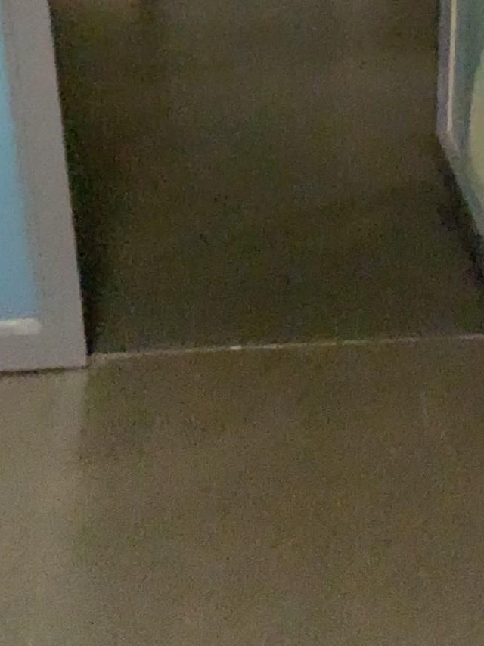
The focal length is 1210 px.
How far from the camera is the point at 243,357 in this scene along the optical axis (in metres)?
2.62

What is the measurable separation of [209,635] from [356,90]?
2625 millimetres

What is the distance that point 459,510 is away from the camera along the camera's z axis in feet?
7.07

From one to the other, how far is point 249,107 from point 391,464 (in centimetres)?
204

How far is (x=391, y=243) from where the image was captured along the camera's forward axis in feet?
10.2

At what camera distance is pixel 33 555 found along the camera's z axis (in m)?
2.10

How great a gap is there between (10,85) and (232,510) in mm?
885

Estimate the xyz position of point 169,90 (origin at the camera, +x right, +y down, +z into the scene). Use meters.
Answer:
(-0.26, -0.81, 4.21)

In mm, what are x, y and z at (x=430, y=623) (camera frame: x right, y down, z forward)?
(290, 455, 1933)

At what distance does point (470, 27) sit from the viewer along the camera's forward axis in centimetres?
309

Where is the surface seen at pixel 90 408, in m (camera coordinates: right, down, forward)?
(-0.30, 0.17, 2.46)

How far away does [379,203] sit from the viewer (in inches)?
131

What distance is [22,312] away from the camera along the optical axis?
8.42 feet

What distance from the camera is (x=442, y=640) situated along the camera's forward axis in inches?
74.9

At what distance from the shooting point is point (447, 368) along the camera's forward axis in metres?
2.54
